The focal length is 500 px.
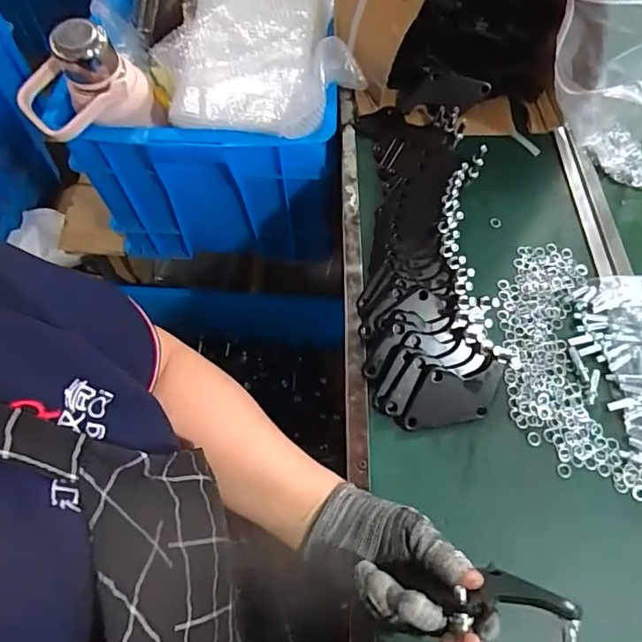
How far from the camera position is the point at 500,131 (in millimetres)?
654

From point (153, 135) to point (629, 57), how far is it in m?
0.563

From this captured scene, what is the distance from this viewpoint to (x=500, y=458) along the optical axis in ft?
1.549

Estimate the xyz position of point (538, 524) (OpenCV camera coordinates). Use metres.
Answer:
(0.192, 0.177, 0.447)

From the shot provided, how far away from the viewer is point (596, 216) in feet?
1.922

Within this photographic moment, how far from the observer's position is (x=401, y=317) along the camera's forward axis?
0.503 m

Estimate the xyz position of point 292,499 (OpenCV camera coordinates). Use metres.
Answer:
(-0.021, 0.133, 0.396)

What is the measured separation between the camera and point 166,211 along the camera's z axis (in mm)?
775

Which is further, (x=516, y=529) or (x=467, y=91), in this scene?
(x=467, y=91)

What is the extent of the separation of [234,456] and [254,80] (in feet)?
1.512

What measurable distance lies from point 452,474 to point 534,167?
41.3 centimetres

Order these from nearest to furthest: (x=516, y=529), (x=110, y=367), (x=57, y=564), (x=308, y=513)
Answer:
1. (x=57, y=564)
2. (x=110, y=367)
3. (x=308, y=513)
4. (x=516, y=529)

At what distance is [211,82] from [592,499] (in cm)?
61.4

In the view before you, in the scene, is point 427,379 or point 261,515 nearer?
point 261,515

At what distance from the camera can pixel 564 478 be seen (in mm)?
458

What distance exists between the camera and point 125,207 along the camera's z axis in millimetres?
781

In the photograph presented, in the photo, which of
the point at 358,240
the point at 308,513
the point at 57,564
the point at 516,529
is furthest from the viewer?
the point at 358,240

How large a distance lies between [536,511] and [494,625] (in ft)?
0.503

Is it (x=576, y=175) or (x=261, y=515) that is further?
(x=576, y=175)

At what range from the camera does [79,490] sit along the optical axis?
0.247m

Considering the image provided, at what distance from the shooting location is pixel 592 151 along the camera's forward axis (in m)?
0.625

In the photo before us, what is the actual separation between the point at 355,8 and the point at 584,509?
0.617m

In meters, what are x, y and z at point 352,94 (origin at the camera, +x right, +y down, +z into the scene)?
(0.044, -0.318, 0.673)
